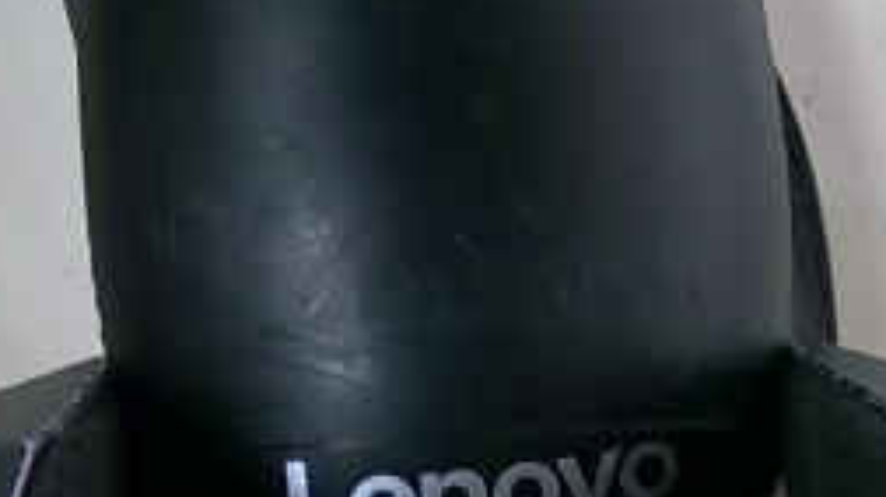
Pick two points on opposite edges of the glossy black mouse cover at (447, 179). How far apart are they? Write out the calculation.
Physical size ≈ 5.4 cm
Endpoints: (90, 223), (782, 138)
Apparent size = sqrt((782 - 90)^2 + (223 - 138)^2) = 697 px
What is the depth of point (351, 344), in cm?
8.9
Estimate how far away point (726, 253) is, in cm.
9.5
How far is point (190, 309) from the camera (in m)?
0.10
